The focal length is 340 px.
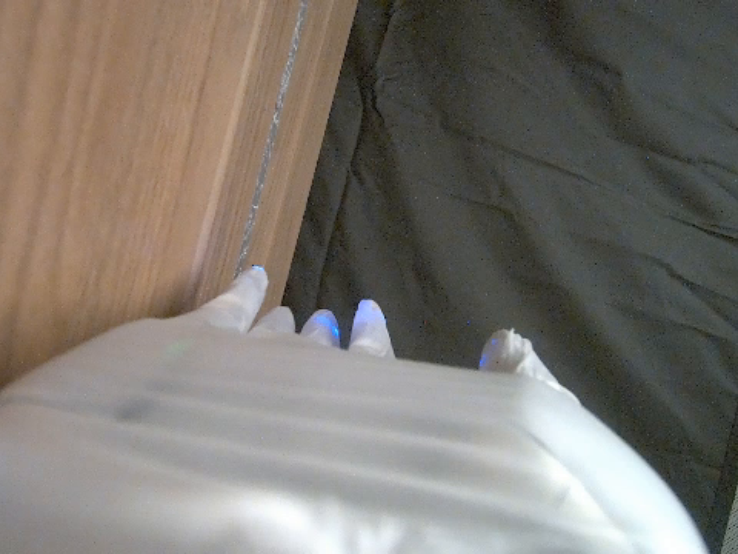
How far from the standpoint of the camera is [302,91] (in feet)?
1.081

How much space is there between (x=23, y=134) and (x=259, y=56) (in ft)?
0.532

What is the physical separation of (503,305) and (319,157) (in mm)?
363

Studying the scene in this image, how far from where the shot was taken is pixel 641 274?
1.944 feet

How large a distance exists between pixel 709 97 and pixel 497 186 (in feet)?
1.280

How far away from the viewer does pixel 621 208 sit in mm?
592

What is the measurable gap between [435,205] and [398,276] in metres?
0.119

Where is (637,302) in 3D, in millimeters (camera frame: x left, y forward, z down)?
(-434, 590, 39)

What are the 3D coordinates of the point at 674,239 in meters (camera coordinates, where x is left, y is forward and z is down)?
(-0.498, 0.602, -0.056)

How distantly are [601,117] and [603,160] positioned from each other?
0.065 m

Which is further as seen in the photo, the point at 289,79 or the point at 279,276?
the point at 279,276

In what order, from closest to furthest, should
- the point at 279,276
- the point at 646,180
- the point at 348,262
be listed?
the point at 279,276, the point at 348,262, the point at 646,180

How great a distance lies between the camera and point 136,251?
0.132 metres

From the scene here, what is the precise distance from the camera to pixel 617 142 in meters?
0.595

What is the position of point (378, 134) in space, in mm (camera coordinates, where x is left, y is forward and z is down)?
(-13, 546, -206)

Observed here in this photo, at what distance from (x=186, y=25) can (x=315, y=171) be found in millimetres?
406

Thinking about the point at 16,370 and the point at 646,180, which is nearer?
the point at 16,370

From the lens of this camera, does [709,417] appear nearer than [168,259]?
No

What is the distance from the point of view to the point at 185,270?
179 millimetres

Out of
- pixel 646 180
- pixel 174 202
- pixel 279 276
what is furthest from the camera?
pixel 646 180

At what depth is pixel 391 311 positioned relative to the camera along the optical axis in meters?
0.541

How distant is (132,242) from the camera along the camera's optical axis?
129 mm

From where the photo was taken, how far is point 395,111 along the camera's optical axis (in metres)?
0.551
